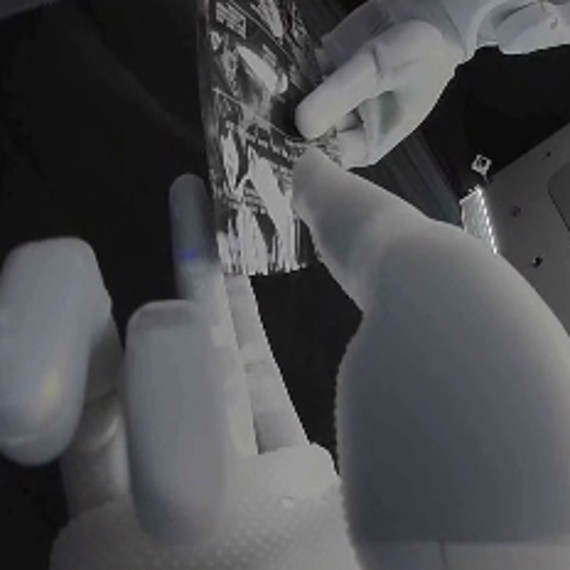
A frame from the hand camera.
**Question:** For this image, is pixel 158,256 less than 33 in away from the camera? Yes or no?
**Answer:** yes

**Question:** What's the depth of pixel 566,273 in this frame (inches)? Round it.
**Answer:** 64 in

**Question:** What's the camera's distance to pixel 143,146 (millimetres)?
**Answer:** 627 mm

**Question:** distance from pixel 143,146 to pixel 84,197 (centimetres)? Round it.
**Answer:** 17 cm

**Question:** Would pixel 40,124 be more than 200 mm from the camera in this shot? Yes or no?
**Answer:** yes

